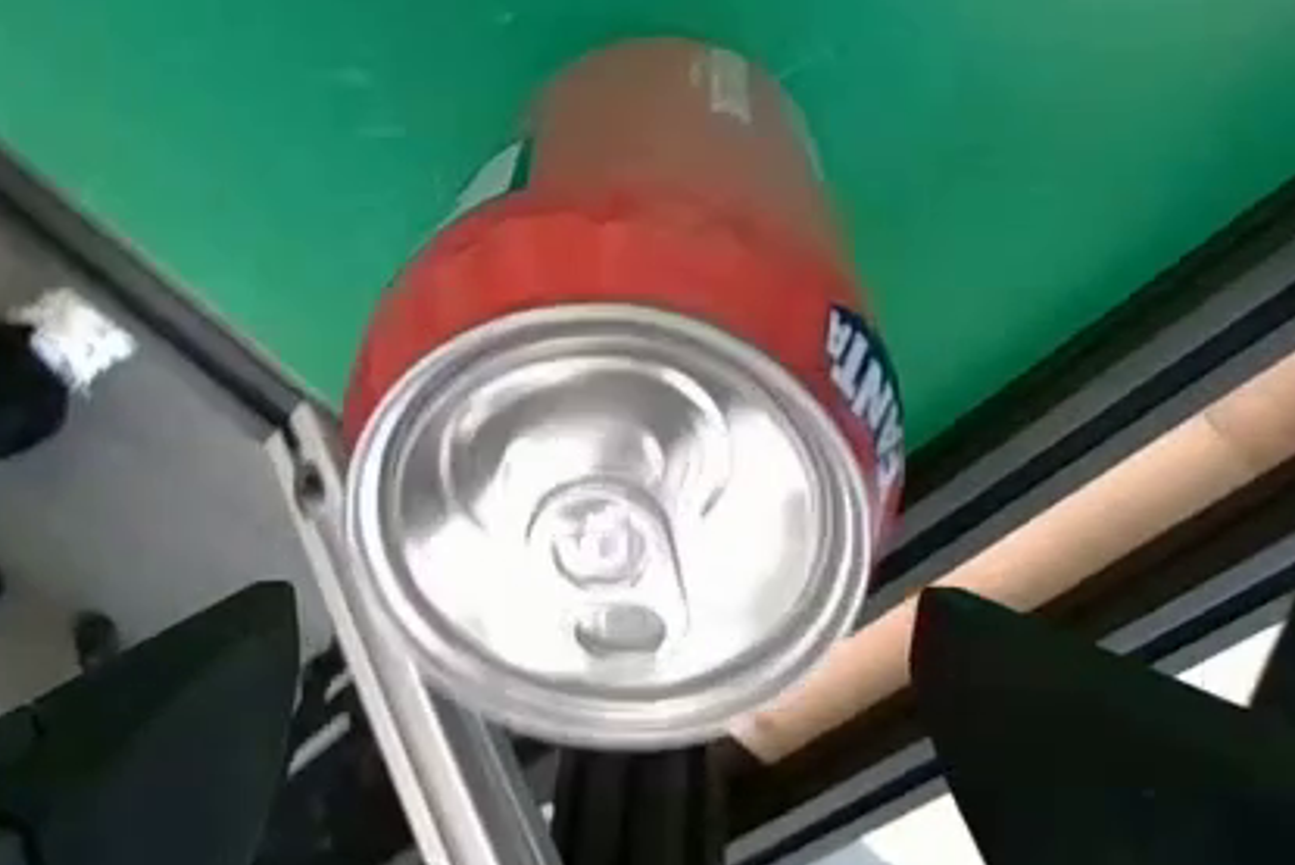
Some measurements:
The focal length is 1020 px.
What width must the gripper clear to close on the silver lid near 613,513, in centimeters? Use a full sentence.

The silver lid near 613,513 is approximately 5.2 centimeters in width.

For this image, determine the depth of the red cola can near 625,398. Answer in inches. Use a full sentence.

From the lens, the red cola can near 625,398 is about 4.1 inches away.

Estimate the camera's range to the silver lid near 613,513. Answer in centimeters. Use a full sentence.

The distance from the camera to the silver lid near 613,513 is 10.8 centimeters.

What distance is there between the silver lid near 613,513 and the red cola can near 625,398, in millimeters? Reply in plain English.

Straight-line distance, the silver lid near 613,513 to the red cola can near 625,398: 13 millimeters.

